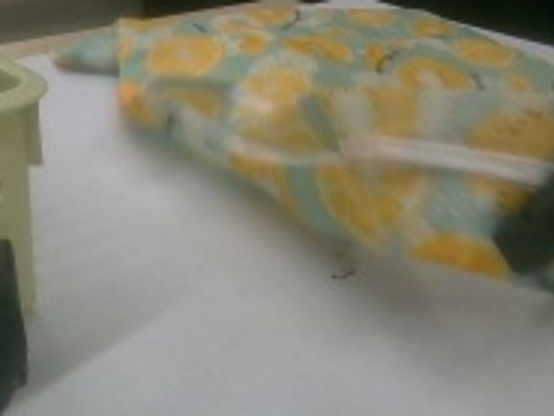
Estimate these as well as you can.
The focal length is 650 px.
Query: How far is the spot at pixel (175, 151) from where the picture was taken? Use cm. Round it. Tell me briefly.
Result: Roughly 34 centimeters from the viewpoint.
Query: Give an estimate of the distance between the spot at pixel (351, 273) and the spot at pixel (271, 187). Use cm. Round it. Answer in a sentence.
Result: It's about 5 centimeters.
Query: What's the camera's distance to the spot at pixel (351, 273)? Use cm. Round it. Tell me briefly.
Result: About 26 centimeters from the camera.
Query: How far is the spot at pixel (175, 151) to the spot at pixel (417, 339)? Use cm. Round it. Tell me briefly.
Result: 17 centimeters
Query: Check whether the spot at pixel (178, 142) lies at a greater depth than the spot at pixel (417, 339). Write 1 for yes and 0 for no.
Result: 1
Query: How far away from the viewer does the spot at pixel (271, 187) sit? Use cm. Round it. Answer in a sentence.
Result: It's about 27 centimeters away.
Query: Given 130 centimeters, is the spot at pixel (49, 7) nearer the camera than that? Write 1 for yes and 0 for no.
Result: 0
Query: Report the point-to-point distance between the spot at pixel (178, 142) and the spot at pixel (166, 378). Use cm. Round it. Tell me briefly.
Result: Just about 17 centimeters.
